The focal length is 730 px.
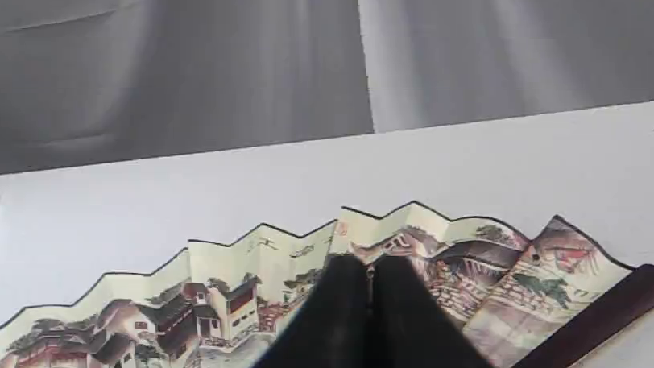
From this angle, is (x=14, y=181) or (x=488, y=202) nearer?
(x=488, y=202)

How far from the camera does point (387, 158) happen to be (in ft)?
2.158

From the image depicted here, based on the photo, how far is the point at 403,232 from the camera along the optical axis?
50.7 centimetres

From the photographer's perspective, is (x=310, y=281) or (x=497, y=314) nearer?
(x=497, y=314)

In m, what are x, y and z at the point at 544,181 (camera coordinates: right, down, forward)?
(0.170, -0.002, 0.566)

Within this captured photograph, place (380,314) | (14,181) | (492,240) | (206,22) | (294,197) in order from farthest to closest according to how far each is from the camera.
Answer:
(206,22) → (14,181) → (294,197) → (492,240) → (380,314)

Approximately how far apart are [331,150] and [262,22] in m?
0.357

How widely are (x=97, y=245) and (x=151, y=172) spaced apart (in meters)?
0.128

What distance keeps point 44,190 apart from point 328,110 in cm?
41.3

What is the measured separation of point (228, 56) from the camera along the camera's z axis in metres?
1.014

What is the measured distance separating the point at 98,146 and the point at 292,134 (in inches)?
11.64

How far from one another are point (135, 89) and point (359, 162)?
20.29 inches

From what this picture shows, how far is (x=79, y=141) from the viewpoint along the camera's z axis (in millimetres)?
1108

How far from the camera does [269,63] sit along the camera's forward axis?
1.009 m

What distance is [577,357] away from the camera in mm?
392

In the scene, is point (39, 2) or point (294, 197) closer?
point (294, 197)

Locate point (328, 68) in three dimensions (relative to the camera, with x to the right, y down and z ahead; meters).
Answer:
(0.001, -0.160, 0.997)

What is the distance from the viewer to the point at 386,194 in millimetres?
597

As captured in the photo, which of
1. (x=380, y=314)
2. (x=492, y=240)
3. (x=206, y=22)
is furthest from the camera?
(x=206, y=22)

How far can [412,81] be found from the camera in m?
0.987

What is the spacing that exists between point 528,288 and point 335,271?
347 mm

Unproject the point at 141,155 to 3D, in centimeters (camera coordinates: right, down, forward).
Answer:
(-27.4, -4.3, 110.1)

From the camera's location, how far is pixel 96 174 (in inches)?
29.49
